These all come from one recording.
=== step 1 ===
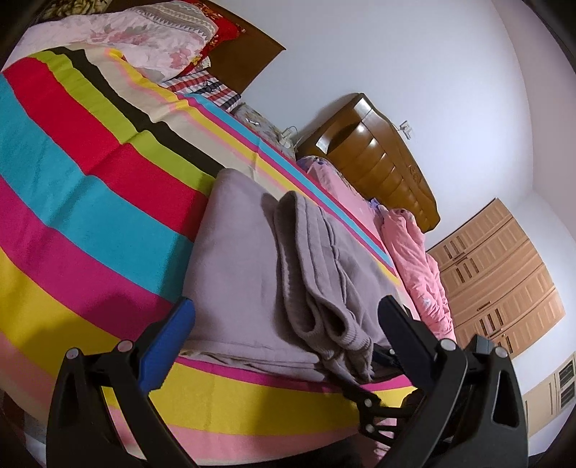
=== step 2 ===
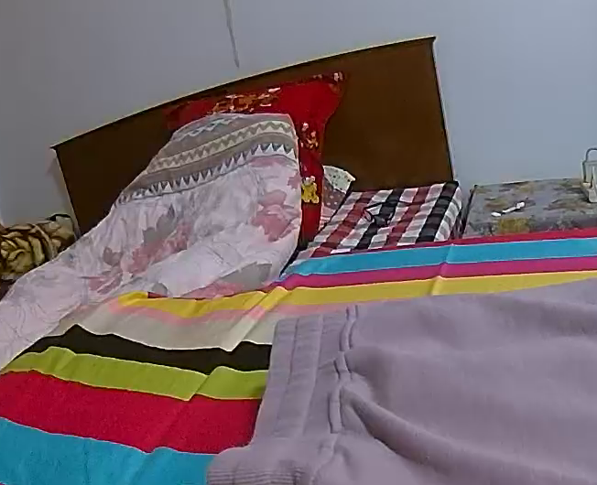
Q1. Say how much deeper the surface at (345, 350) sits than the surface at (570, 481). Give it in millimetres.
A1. About 129 millimetres.

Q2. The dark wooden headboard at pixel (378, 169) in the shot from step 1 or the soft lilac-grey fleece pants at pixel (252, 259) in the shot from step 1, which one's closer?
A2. The soft lilac-grey fleece pants.

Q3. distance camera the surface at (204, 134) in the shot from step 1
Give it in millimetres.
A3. About 314 millimetres.

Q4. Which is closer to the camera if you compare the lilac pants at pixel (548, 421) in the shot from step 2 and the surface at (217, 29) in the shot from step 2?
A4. The lilac pants at pixel (548, 421) in the shot from step 2.

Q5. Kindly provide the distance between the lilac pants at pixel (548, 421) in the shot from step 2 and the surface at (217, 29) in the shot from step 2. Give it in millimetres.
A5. About 1842 millimetres.

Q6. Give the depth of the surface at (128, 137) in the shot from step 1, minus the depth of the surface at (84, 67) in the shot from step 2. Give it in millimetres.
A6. -1853 millimetres.

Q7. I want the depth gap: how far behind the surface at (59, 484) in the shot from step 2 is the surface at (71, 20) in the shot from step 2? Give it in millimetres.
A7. About 1609 millimetres.

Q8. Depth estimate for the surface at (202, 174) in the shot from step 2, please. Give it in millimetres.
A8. About 1500 millimetres.

